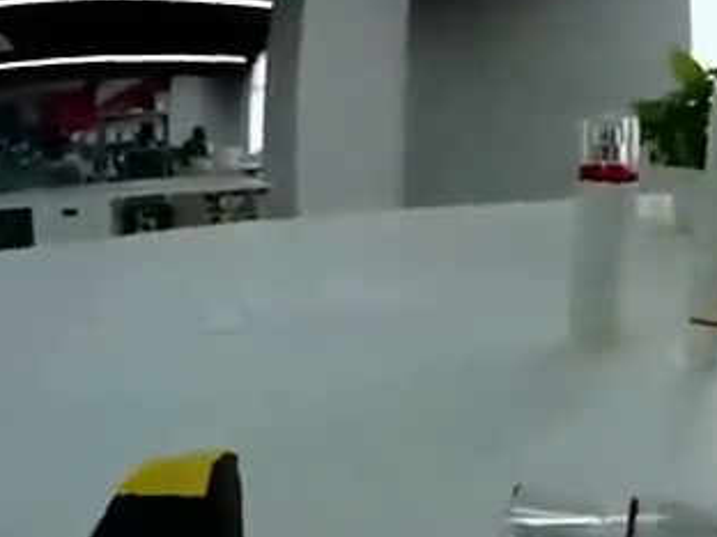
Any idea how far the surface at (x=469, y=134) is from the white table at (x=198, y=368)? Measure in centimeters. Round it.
325
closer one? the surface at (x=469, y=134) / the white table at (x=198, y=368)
white table at (x=198, y=368)
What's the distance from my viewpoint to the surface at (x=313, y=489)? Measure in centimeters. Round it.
20
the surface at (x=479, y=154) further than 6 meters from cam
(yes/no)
No.
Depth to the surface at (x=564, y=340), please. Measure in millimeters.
340
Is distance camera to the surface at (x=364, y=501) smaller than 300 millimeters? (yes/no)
Yes.
